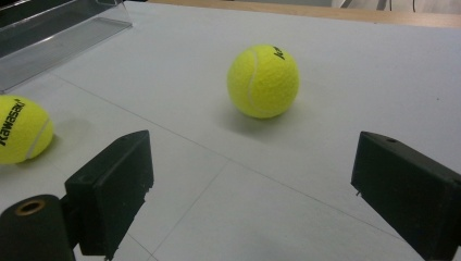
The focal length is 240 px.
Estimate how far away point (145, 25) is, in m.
0.476
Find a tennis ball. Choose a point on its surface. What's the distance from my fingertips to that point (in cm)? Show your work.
Where the fingertips would meet: at (248, 144), depth: about 11.2 cm
Tennis ball: at (26, 131), depth: about 21.8 cm
Forward = object depth - fingertip depth = 21.8 - 11.2 = 10.6 cm
Right of the fingertips: about -19.8 cm
Down from the fingertips: about -0.6 cm
Distance = sqrt(forward^2 + right^2 + down^2) = sqrt(10.6^2 + (-19.8)^2 + (-0.6)^2) = 22.5 cm
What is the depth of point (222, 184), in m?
0.191
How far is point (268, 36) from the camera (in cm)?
35.8
